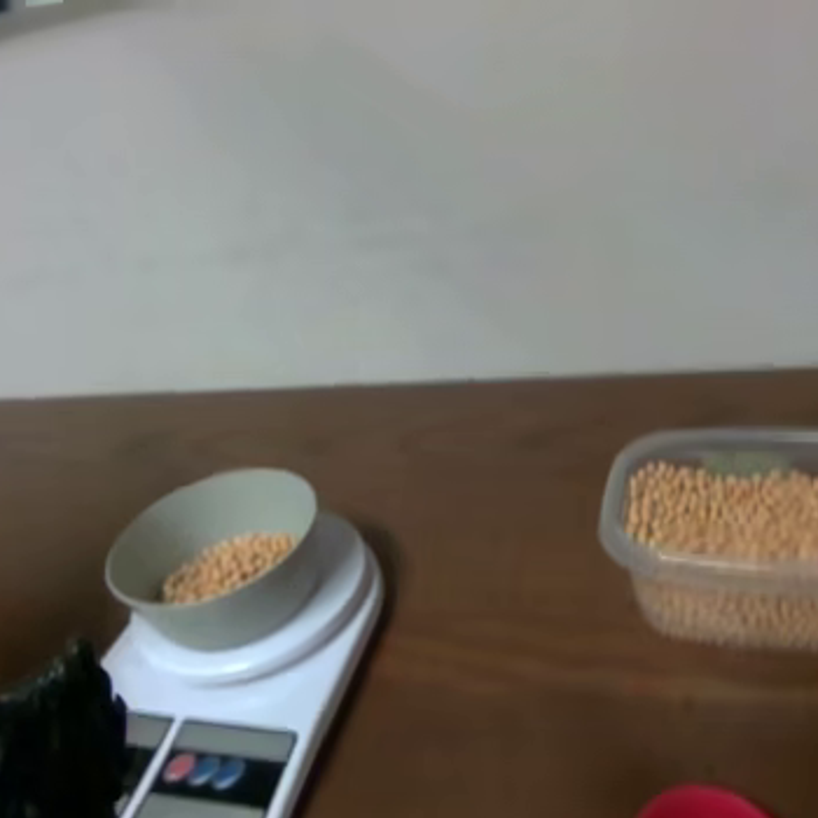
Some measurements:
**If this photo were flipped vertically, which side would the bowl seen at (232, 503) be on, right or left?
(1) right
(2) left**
2

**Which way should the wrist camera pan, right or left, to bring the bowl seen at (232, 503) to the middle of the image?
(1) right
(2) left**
2

